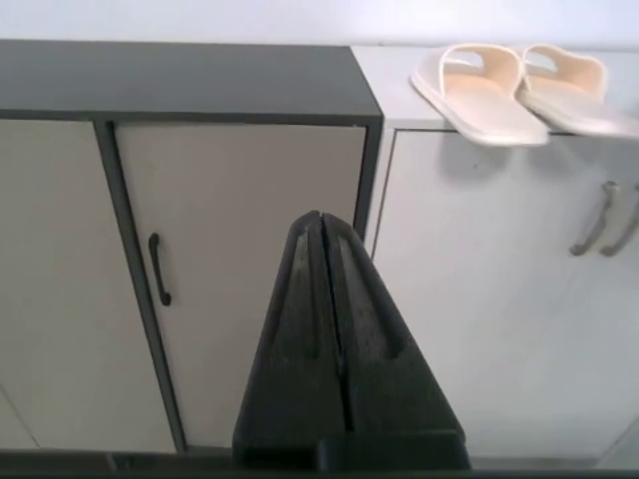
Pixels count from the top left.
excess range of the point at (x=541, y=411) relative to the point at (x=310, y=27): 11.4 cm
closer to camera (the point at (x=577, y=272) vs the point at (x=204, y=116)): the point at (x=204, y=116)
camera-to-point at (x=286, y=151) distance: 35.1 cm
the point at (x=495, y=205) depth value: 39.3 cm
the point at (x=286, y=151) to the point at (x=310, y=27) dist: 24.0 cm
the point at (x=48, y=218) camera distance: 37.3 cm
